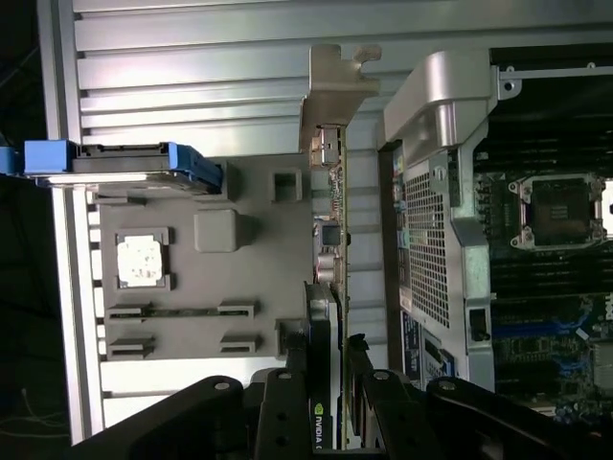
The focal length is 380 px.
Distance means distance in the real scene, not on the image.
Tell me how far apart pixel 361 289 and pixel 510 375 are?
174mm

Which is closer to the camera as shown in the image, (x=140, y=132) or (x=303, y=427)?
(x=303, y=427)

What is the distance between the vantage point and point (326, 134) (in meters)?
0.152

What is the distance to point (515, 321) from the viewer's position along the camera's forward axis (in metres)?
0.378

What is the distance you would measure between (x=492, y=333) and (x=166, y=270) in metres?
0.337

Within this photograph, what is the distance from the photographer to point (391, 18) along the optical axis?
38.8 cm

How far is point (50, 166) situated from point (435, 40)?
1.210ft

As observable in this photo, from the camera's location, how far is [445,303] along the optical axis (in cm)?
26.0

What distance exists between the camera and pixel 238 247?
0.260 m

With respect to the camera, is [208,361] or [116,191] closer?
[116,191]

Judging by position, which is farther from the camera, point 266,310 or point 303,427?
point 266,310

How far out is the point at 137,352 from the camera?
0.371 meters

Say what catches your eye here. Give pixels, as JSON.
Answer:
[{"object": "gpu", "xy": [336, 220]}]

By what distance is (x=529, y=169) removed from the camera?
1.233 feet

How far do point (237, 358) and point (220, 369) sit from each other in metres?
0.021

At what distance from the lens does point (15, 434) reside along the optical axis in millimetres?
1277

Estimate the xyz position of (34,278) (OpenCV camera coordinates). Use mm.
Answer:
(-912, 147, 1253)

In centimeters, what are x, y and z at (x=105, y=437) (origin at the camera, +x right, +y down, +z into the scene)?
(-4.1, 4.2, 7.7)
